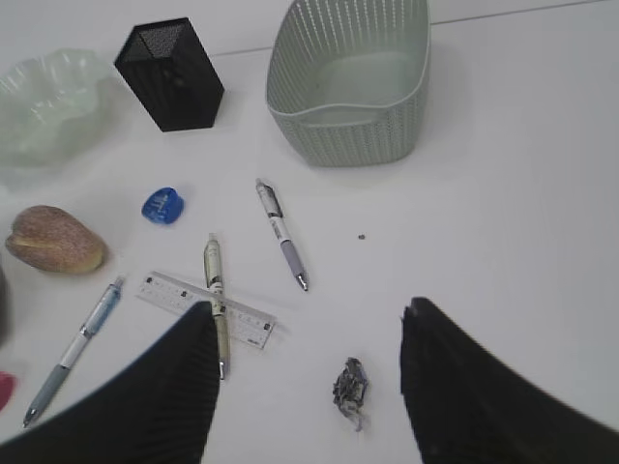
Query: Quick one: depth of the spot at pixel (176, 383)?
Result: about 3.4 inches
Query: Is the spot at pixel (400, 32) more distant from the camera than 37 inches? Answer yes or no.
Result: no
Query: Check if the spot at pixel (277, 359) is closer to camera than the spot at pixel (236, 226). Answer yes or no.
Result: yes
Query: Estimate the distance from the camera to the spot at pixel (54, 145).
Result: about 24.3 inches
Query: So how far away from us is the spot at pixel (326, 65) in this picture?
Result: about 23.2 inches
Query: what's the real distance the spot at pixel (400, 32) to the spot at pixel (54, 145)
Result: about 17.9 inches
